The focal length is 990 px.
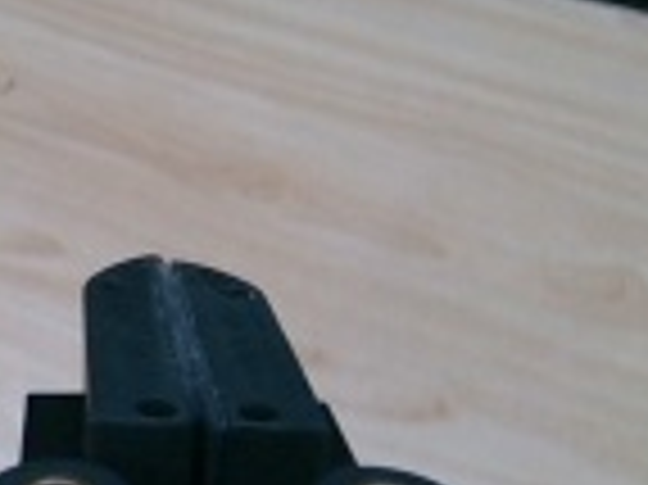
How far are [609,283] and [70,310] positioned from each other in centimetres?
15.5

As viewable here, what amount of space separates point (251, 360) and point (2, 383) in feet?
0.58

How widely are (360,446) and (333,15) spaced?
0.22 meters

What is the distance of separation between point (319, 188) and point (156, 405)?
246mm

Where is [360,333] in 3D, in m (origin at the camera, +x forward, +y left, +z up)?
(0.280, -0.009, -0.025)

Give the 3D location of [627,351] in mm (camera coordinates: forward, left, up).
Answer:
(289, -78, -30)

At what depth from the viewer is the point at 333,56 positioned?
1.287 ft

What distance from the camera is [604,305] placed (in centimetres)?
30.1

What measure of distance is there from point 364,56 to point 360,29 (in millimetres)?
19

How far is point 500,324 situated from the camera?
290 mm

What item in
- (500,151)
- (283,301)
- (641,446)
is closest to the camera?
(641,446)

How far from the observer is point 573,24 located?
42.7 centimetres

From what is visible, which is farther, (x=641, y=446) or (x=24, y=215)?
(x=24, y=215)

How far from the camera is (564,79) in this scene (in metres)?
0.39

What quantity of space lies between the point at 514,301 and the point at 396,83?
4.55 inches

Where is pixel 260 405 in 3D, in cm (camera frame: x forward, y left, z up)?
(8.3, 0.5, -1.4)

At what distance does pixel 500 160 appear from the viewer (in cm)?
35.0

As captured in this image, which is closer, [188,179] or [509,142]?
[188,179]

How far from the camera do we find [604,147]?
36.2 cm

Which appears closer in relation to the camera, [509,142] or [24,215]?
[24,215]

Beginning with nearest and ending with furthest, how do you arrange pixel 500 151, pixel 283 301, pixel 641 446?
pixel 641 446, pixel 283 301, pixel 500 151

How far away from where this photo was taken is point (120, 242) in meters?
0.30

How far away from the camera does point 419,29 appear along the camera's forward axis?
41.4 centimetres
